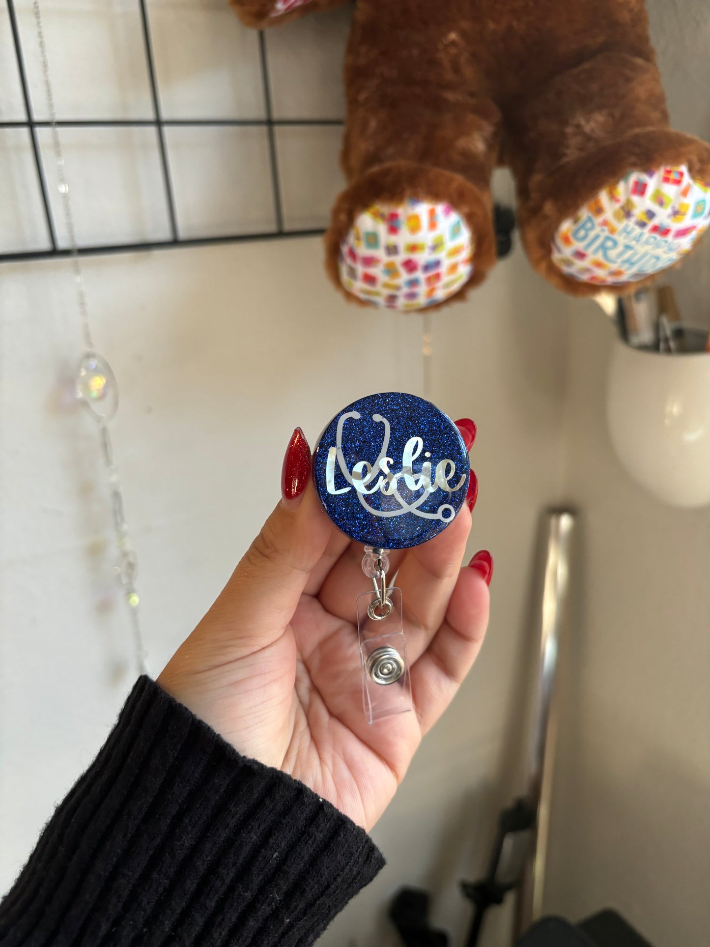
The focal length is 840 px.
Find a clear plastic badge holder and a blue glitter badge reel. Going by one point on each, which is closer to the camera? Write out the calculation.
Clear plastic badge holder: at (383, 656), depth ≈ 24.2 cm
Blue glitter badge reel: at (387, 511), depth ≈ 21.1 cm
Compare the depths: 21.1 < 24.2
Answer: blue glitter badge reel
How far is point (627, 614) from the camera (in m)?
0.359
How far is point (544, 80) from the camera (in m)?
0.244
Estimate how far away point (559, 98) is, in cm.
23.9
